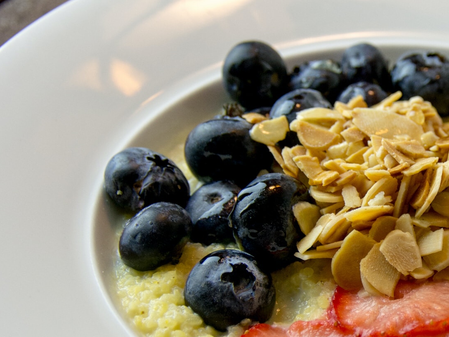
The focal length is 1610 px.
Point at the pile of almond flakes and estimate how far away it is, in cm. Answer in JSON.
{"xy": [389, 189], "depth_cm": 34.4}
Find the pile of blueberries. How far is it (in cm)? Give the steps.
Position in the image: (252, 172)
Opposite edges: (138, 271), (440, 53)
Apparent size = sqrt((440 - 138)^2 + (271 - 53)^2) = 372 px
Real size ≈ 8.1 cm
Depth = focal length * real size / apparent size = 1610 * 8.1 / 372 = 35.1 cm
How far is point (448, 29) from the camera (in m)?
0.401
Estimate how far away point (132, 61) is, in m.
0.381
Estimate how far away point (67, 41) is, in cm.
37.7
